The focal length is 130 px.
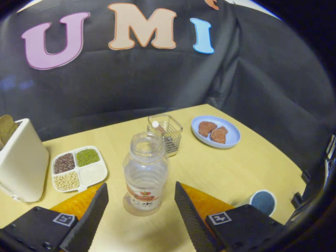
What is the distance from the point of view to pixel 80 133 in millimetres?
414

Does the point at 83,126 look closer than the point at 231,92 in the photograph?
Yes

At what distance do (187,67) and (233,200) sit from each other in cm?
70.6

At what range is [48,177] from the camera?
0.751 feet

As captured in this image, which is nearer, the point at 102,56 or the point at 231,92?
the point at 102,56

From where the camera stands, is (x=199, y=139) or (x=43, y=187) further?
(x=199, y=139)

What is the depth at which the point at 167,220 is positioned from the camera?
0.687 ft

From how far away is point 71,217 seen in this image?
1.93 inches

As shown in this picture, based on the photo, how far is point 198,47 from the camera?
2.098ft

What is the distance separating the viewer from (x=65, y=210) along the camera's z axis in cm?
5.9

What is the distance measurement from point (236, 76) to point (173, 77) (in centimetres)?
60.8

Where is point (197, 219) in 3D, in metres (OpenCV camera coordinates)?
(0.024, 0.073, 0.070)

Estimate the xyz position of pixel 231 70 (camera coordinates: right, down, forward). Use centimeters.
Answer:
(50.7, -48.4, 87.9)

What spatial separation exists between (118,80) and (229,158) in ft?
1.826

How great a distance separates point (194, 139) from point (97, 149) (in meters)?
0.325

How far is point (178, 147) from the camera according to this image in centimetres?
42.4

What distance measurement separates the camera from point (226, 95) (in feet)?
3.063
